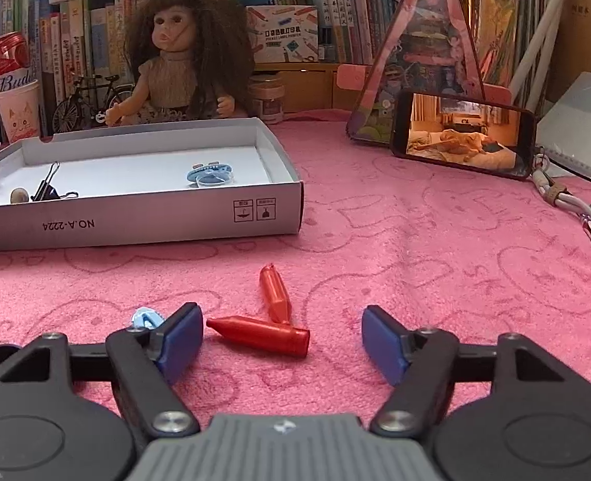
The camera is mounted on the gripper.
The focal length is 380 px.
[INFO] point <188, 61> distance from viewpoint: 472 mm.
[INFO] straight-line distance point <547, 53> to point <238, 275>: 701 mm.
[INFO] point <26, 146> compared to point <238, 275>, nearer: Point <238, 275>.
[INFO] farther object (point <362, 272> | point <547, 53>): Point <547, 53>.
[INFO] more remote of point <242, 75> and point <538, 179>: Point <242, 75>.
